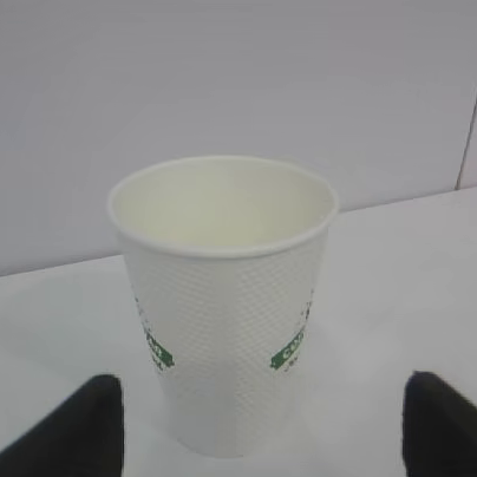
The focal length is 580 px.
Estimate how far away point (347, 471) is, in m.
0.277
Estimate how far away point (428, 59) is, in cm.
49.0
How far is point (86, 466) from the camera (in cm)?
9.7
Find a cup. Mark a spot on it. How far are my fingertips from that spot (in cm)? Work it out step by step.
Where the fingertips would meet: at (267, 422), depth ≈ 12.0 cm
Cup: at (226, 307), depth ≈ 22.2 cm
Ahead = object depth − fingertip depth = 22.2 − 12.0 = 10.2 cm
Right of the fingertips ≈ -1.4 cm
Down from the fingertips ≈ -1.7 cm
Total distance = √(ahead² + right² + down²) = √(10.2² + (-1.4)² + (-1.7)²) = 10.4 cm
